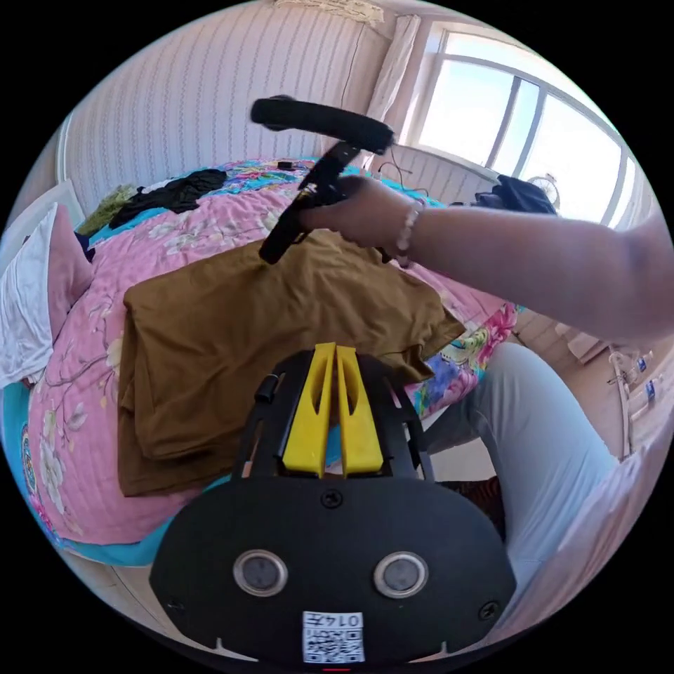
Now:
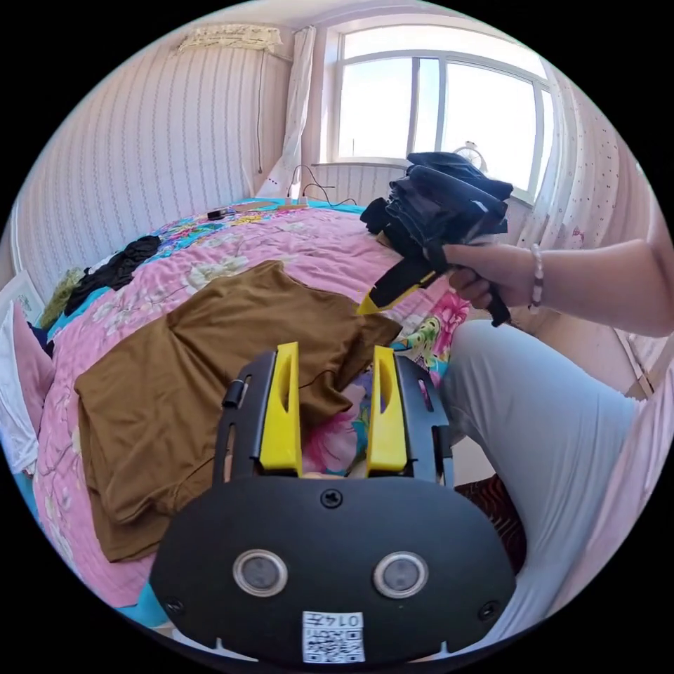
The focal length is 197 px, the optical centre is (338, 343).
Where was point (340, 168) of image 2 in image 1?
[418, 155]
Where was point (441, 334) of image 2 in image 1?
[485, 346]
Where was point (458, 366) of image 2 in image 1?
[491, 377]
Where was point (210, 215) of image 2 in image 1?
[280, 164]
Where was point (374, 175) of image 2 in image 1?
[450, 172]
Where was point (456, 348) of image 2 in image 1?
[494, 361]
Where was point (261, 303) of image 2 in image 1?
[353, 267]
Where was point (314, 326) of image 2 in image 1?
[399, 305]
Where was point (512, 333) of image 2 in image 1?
[541, 365]
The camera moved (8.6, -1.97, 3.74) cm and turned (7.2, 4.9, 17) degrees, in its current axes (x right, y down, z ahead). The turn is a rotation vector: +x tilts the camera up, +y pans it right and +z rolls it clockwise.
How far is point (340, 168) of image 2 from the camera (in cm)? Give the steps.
In image 1: (418, 155)
Lens distortion: too large to triangulate
Depth ≈ 146.7 cm
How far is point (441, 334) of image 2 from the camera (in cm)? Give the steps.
In image 1: (485, 346)
Lens distortion: too large to triangulate
Depth ≈ 35.3 cm
